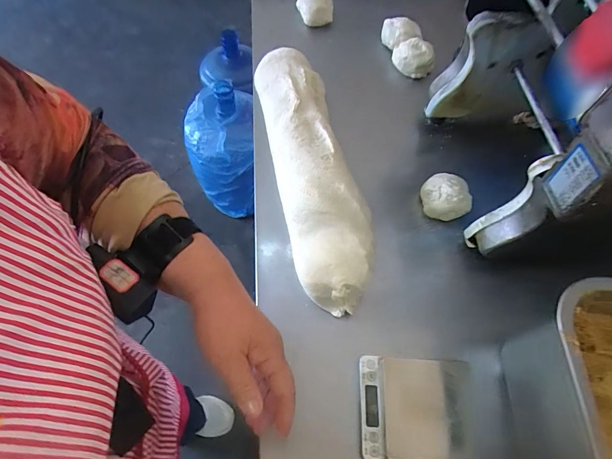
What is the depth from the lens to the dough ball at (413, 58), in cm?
67.8
